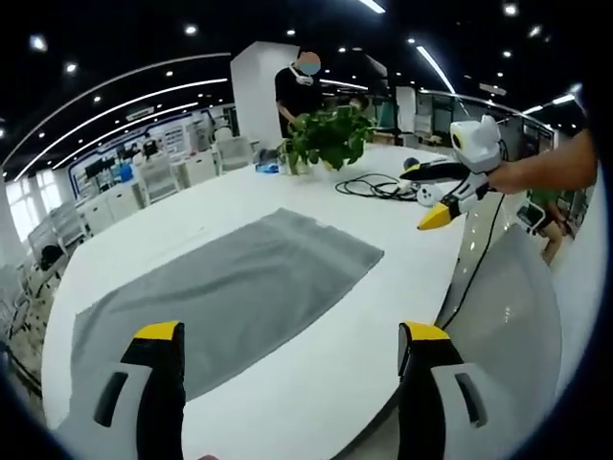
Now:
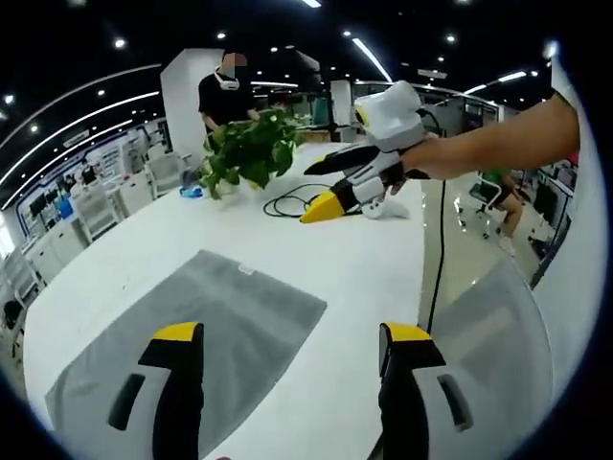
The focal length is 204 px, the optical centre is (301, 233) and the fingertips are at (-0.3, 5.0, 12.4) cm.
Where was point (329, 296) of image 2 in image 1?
[386, 248]
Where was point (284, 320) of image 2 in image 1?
[349, 259]
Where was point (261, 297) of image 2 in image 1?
[331, 243]
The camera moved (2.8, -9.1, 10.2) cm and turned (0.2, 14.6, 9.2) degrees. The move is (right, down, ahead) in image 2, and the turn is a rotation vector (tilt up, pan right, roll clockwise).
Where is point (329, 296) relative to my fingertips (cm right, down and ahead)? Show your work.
Match in image 1: (386, 248)
Lens distortion: small
Without the rotation = (386, 248) rotated by (-0.2, -14.6, -9.2) degrees = (331, 239)
Parallax in y = 239 - 296 = -57 px
Pixels from centre = 239 - 233 = 6 px
Depth = (focal length × move down - pixels from centre × move ahead) / parallax = (204 × (-9.1) - 6 × 10.2) / (-57) = (-1856.4 - 61.2) / (-57) = -1917.6 / (-57) = 33.6 cm
Right of the camera ≈ 4.8 cm
Down from the camera ≈ 10.7 cm
Offset = (right, down, depth) - fingertips = (4.8, 10.7, 33.6) - (-0.3, 5.0, 12.4) = (5.1, 5.7, 21.2) cm
Between the fingers? no
